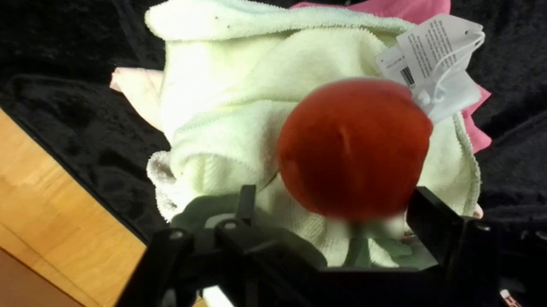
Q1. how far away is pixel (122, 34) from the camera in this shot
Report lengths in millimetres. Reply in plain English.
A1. Depth: 266 millimeters.

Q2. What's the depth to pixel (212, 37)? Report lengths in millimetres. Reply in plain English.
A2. 189 millimeters, roughly.

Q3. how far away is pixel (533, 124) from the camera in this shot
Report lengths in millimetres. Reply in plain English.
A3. The camera is 264 millimeters from pixel (533, 124).

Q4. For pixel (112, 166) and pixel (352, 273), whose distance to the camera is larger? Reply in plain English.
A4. Farther: pixel (112, 166)

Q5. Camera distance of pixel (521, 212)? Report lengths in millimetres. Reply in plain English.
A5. Maybe 289 millimeters.

